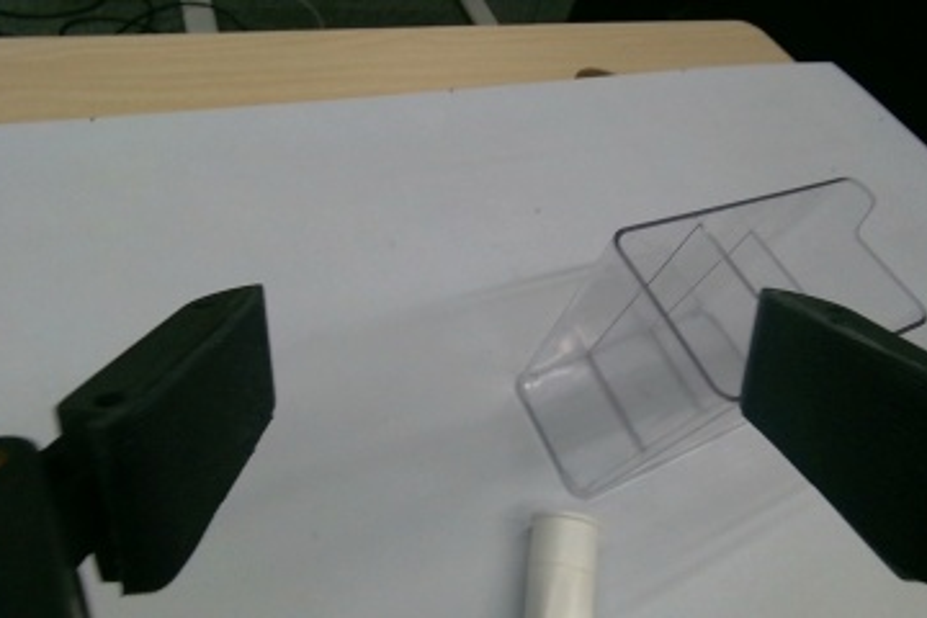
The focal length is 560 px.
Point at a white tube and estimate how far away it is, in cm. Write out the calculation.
Position in the image: (560, 588)
Opposite edges: (529, 565), (596, 565)
Span in pixels = 596 - 529 = 67 px
True span ≈ 2.4 cm
Distance = focal length * true span / span in pixels = 560 * 2.4 / 67 = 20.1 cm
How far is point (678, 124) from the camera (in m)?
0.394
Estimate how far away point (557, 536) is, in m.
0.203
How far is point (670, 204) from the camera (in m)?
0.345
